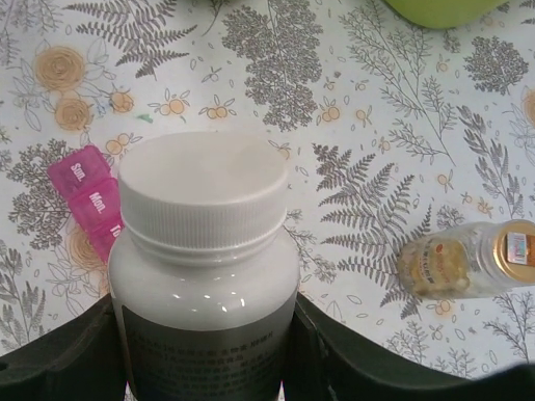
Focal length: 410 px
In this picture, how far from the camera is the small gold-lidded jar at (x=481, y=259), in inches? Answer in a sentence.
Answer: The range from the camera to the small gold-lidded jar at (x=481, y=259) is 9.6 in.
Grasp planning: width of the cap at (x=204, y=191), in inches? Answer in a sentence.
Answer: A grasp on the cap at (x=204, y=191) requires a jaw opening of about 1.4 in.
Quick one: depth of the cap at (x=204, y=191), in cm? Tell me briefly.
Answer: The depth of the cap at (x=204, y=191) is 8.1 cm.
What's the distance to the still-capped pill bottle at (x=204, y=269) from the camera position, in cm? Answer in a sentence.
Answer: The distance between the lens and the still-capped pill bottle at (x=204, y=269) is 8.9 cm.
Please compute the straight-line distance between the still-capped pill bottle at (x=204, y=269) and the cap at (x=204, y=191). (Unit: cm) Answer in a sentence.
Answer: The segment joining the still-capped pill bottle at (x=204, y=269) and the cap at (x=204, y=191) has a length of 1.8 cm.
